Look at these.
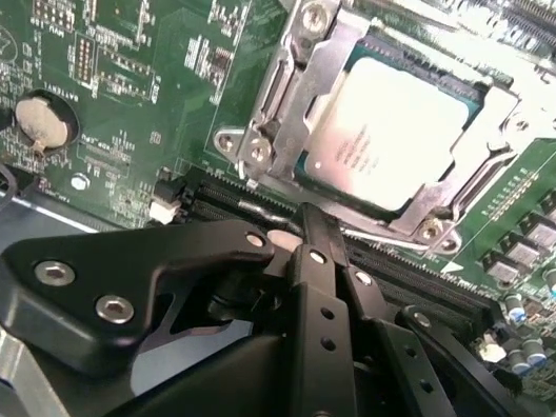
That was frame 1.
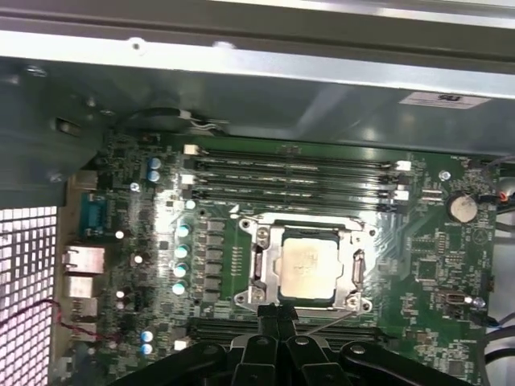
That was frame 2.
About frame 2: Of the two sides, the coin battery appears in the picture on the right.
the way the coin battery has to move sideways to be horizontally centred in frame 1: right.
